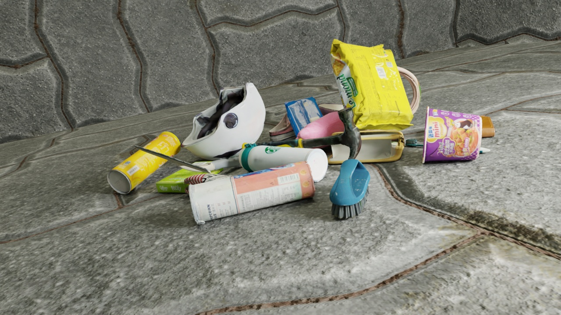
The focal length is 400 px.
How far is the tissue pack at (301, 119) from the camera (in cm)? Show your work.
Edge pixels: (285, 102), (299, 132)
True span across the line of sight ~ 9.4 cm
Span in the image = sqrt((299 - 285)**2 + (132 - 102)**2) = 33 px
Depth = focal length * true span / span in the image = 400 * 9.4 / 33 = 113.9 cm
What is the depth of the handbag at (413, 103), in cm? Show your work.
Edge pixels: (406, 69), (374, 129)
True span across the line of sight ~ 18.8 cm
Span in the image = sqrt((406 - 374)**2 + (129 - 69)**2) = 68 px
Depth = focal length * true span / span in the image = 400 * 18.8 / 68 = 110.6 cm
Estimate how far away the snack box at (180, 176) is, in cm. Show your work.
Edge pixels: (157, 190), (210, 161)
True span across the line of sight ~ 14.5 cm
Span in the image = sqrt((210 - 157)**2 + (190 - 161)**2) = 60 px
Depth = focal length * true span / span in the image = 400 * 14.5 / 60 = 96.7 cm
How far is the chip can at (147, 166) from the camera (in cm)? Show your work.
Edge pixels: (111, 187), (176, 136)
True span across the line of sight ~ 21.5 cm
Span in the image = sqrt((176 - 111)**2 + (187 - 136)**2) = 83 px
Depth = focal length * true span / span in the image = 400 * 21.5 / 83 = 103.6 cm
